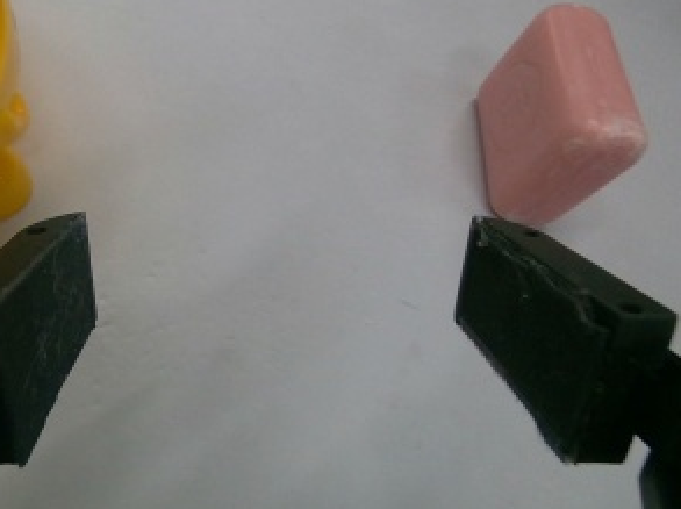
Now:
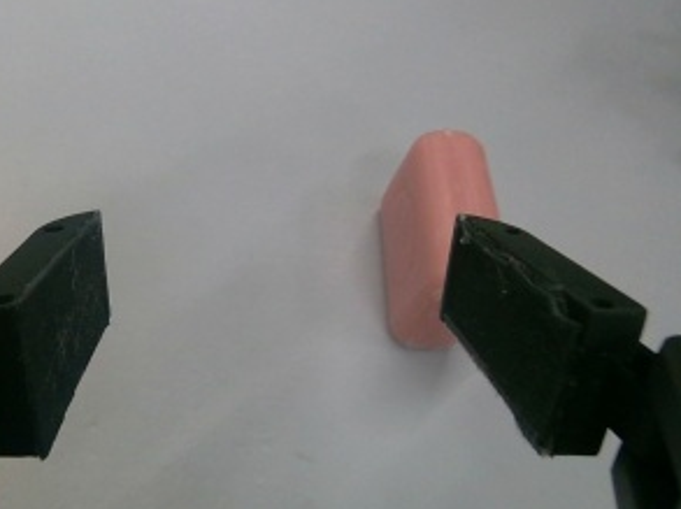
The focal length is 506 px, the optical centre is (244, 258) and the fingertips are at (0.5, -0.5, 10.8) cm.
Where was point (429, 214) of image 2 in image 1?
[549, 86]
